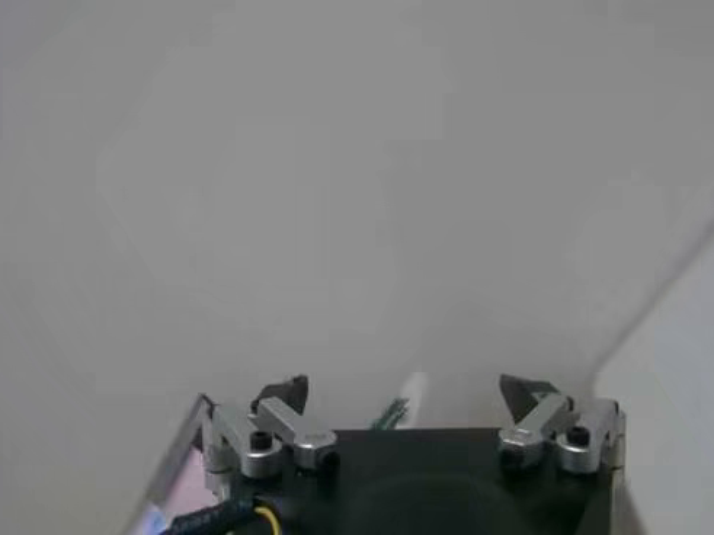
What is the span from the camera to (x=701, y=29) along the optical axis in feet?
1.698

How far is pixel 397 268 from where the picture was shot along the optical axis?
0.690m

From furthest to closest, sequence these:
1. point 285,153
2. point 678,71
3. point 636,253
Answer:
point 285,153
point 636,253
point 678,71

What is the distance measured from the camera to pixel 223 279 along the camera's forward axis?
2.555 feet

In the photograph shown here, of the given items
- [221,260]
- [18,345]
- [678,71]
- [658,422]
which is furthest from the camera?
[18,345]

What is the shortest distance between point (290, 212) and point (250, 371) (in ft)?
0.923

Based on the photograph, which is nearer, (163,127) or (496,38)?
(496,38)

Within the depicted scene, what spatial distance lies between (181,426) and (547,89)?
0.806 m

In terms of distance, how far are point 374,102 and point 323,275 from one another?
258 mm

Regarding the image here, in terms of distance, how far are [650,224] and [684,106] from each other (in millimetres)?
139

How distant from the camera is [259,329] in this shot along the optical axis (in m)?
0.784

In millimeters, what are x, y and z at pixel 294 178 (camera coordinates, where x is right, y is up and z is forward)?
(-90, 129, 702)

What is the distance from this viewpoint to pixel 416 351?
71.1 centimetres

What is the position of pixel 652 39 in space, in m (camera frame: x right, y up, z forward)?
(0.337, 0.259, 0.534)

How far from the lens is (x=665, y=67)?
0.536 meters

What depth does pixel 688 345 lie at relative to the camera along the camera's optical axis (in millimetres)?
478

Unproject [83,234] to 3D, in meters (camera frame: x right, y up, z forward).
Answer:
(-0.458, 0.054, 0.820)

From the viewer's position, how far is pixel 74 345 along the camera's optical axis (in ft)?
2.916

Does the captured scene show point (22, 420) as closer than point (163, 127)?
No

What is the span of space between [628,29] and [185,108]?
59.2cm

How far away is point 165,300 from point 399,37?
0.554 meters

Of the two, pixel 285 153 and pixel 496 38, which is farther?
pixel 285 153

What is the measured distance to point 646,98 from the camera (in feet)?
1.802
